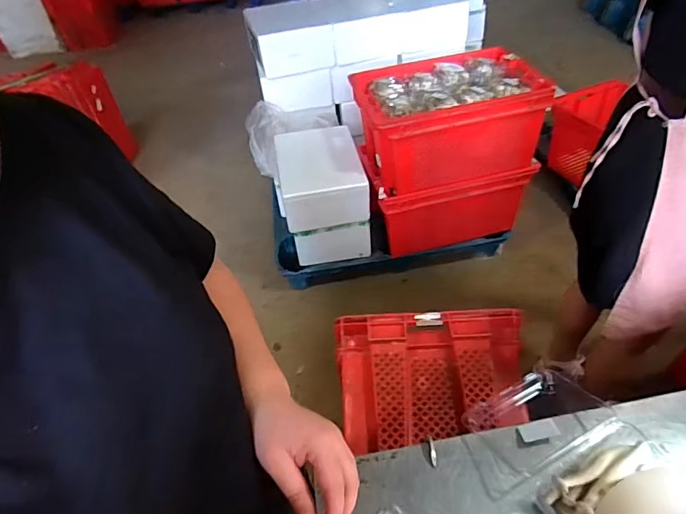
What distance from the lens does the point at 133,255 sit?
1.199 feet

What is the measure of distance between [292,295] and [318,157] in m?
0.55

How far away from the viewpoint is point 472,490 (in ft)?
1.92

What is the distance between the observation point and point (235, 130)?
2.57 metres

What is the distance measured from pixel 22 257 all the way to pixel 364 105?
135.9cm

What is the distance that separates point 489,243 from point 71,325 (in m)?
1.65

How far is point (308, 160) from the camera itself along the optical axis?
5.485ft

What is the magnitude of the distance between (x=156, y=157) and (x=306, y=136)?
104.9cm

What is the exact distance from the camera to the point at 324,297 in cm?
183.7

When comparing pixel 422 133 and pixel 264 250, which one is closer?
pixel 422 133

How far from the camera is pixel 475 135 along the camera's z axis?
1453 millimetres

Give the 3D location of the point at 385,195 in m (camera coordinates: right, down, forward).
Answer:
(0.146, -0.207, 1.568)

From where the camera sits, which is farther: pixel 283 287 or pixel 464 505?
pixel 283 287

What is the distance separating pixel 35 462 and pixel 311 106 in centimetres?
181.4

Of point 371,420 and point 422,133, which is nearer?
point 371,420

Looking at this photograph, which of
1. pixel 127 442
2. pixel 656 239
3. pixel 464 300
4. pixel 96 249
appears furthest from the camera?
pixel 464 300

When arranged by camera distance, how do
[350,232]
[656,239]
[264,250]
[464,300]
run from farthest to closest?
1. [264,250]
2. [464,300]
3. [350,232]
4. [656,239]

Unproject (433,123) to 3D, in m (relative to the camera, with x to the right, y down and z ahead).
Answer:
(0.275, -0.404, 1.394)

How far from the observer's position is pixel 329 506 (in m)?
0.39

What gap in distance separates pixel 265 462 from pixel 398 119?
1187 mm

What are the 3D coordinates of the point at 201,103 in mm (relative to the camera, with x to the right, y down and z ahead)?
(-794, -866, 2670)

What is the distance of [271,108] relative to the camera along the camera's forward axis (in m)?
1.84

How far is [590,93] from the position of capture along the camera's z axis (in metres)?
1.97
